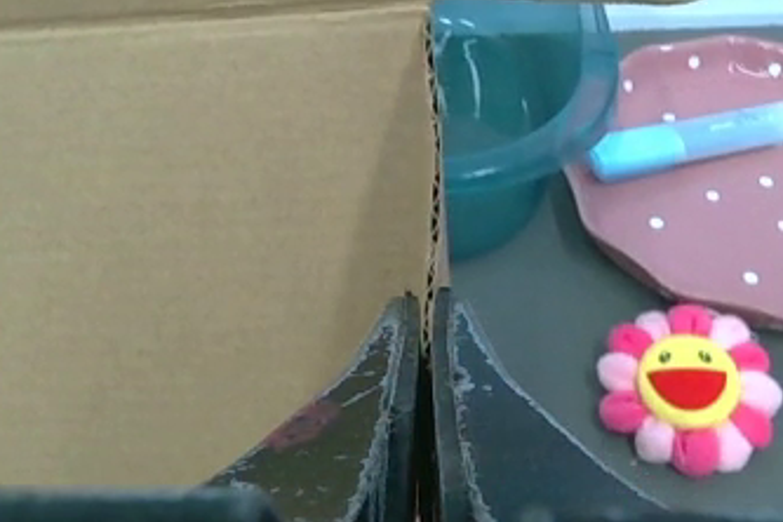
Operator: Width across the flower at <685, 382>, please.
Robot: 6.8 cm.
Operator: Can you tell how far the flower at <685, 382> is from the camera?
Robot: 35.9 cm.
